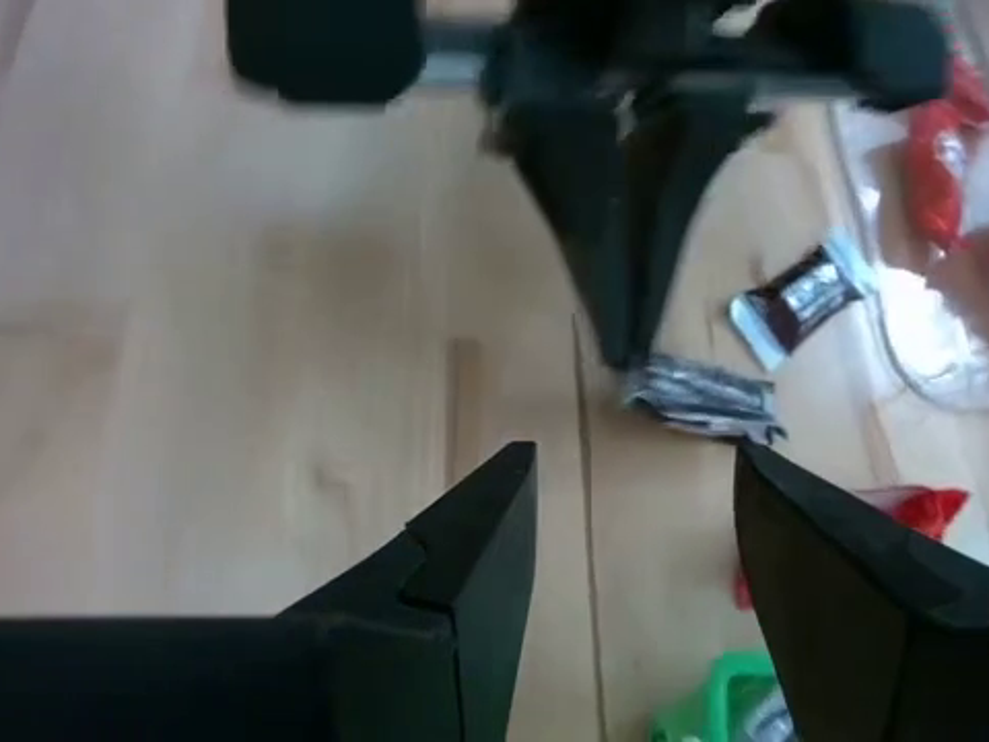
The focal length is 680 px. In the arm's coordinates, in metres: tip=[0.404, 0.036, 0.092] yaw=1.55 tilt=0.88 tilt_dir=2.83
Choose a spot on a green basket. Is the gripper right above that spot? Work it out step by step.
Green basket: pixel (748, 666)
Spot straight below the gripper: (513, 580)
Gap right in the picture: about 0.042 m
Gap up in the picture: about -0.024 m
Picture right, in the arm's axes = (cos(yaw), sin(yaw)) = (cos(1.55), sin(1.55)) = (0.021, 1.000)
Picture up, in the arm's axes = (-sin(yaw), cos(yaw)) = (-1.000, 0.021)
Move = gap right * picture right + gap up * picture up = 0.042 * (0.021, 1.000) + (-0.024) * (-1.000, 0.021) = (0.025, 0.041) m
Goal = tip + move = (0.404, 0.036) + (0.025, 0.041) = (0.429, 0.077) m
Distance to move = sqrt(0.025^2 + 0.041^2) = 0.048 m
Lined up (within 0.02 m)? 0.048 >= 0.02, so no
